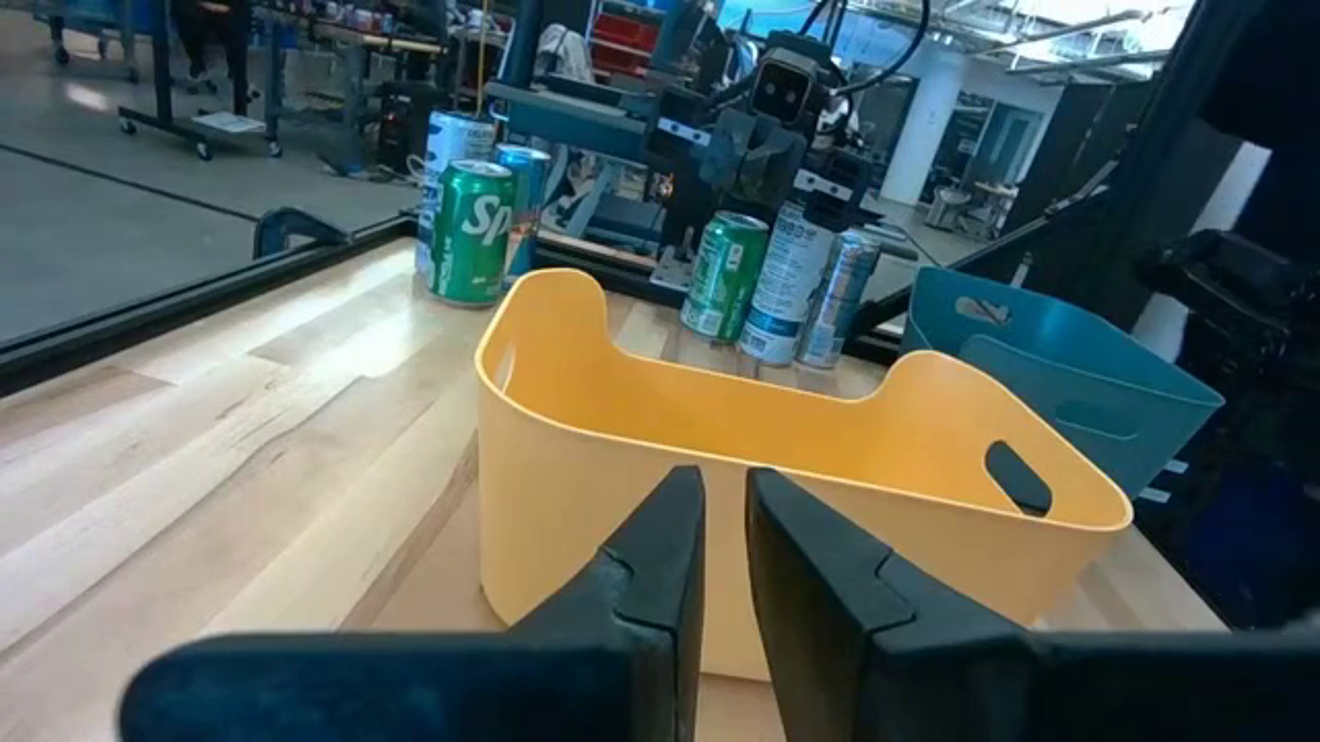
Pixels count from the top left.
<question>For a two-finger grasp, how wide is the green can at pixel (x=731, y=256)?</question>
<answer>Around 6.2 cm.</answer>
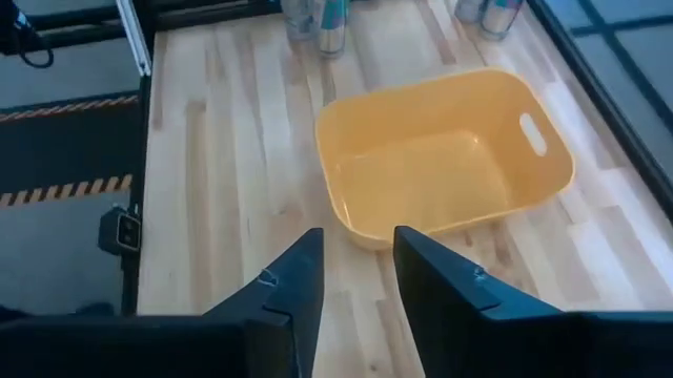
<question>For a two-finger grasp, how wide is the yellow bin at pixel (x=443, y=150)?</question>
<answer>Around 19.9 cm.</answer>
